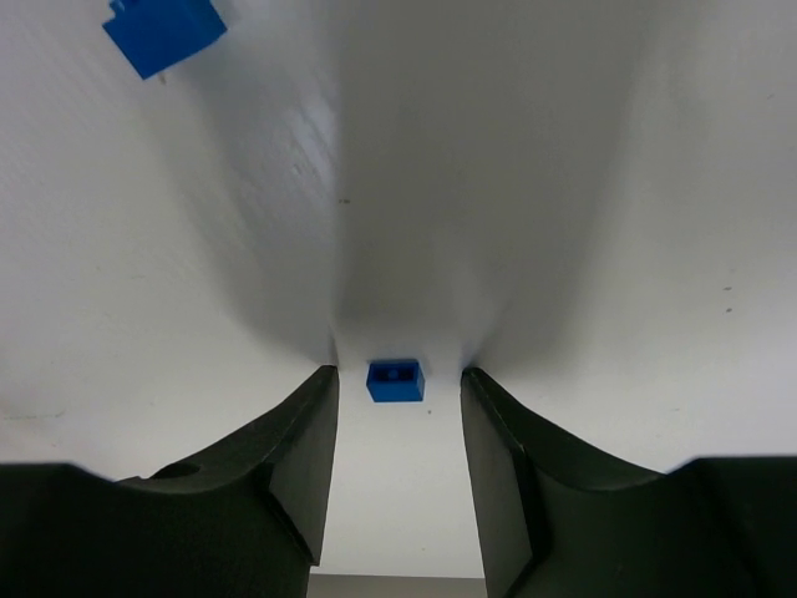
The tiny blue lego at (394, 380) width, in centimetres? 1.7
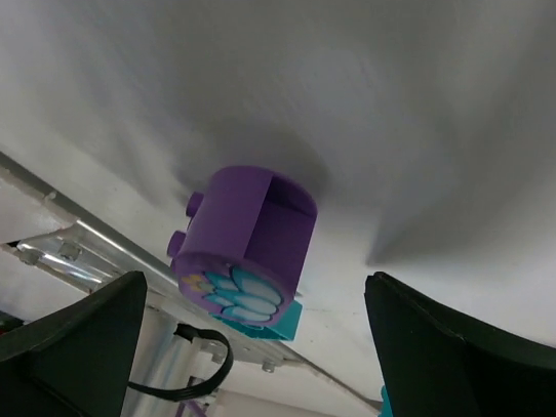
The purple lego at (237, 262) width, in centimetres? 3.7
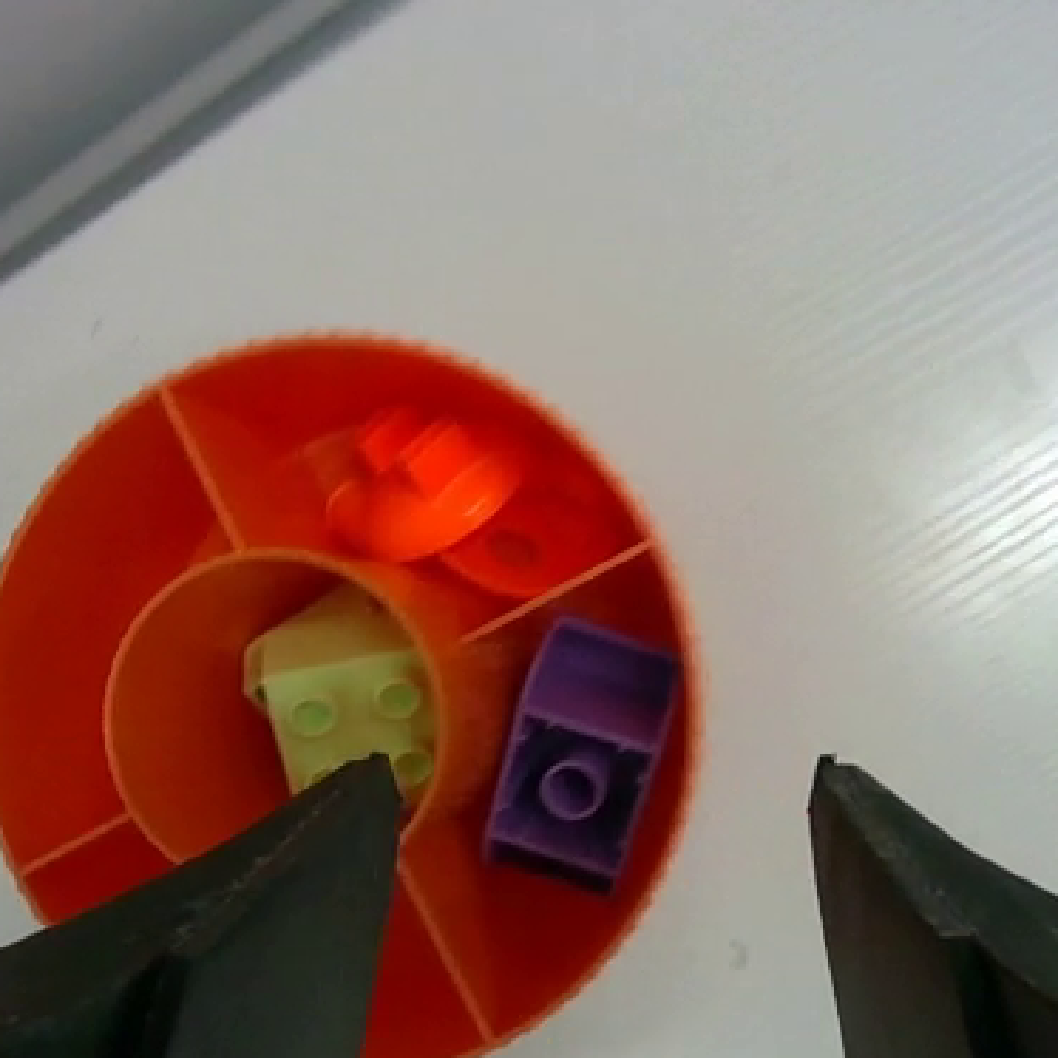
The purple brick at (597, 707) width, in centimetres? 3.0
